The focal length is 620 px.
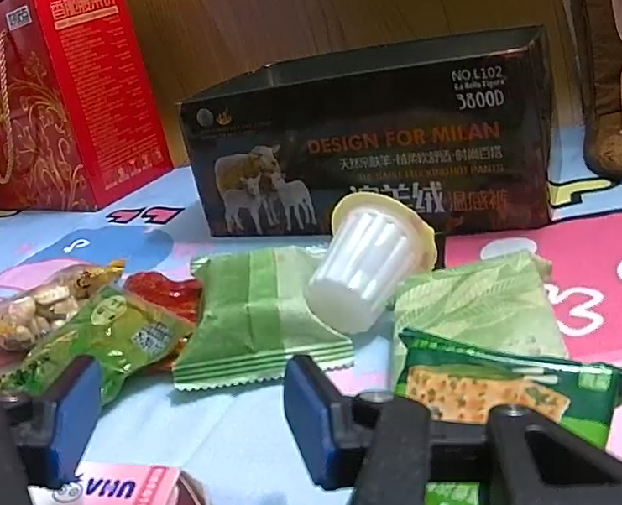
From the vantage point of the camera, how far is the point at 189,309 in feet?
0.898

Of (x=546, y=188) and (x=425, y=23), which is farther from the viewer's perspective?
(x=425, y=23)

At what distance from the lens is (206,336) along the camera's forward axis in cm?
23.0

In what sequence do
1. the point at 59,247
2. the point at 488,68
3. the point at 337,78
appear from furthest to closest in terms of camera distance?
the point at 59,247, the point at 337,78, the point at 488,68

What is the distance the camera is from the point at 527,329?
0.179 meters

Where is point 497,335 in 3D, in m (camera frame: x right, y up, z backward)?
(0.057, -0.025, -0.182)

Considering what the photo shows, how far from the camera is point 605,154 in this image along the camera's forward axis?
339mm

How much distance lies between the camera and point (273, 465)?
0.609ft

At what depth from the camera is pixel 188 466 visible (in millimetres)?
192

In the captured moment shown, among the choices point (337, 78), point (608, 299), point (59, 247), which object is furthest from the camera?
point (59, 247)

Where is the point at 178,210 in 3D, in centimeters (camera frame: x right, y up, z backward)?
(-9.3, 2.9, -43.2)

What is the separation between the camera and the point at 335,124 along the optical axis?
1.015ft

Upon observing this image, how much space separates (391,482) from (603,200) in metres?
0.269

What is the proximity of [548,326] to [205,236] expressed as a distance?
0.808 ft

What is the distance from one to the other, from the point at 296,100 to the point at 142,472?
0.209 meters

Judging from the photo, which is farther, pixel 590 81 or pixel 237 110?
pixel 590 81

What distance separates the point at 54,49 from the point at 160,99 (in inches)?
5.59

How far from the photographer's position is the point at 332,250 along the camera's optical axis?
24.6 centimetres

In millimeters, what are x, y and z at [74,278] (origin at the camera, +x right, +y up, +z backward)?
(-116, -13, -294)

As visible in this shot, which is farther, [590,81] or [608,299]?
[590,81]

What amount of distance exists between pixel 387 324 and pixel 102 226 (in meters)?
0.278

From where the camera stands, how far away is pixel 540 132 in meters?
0.276

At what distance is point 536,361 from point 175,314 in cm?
16.0
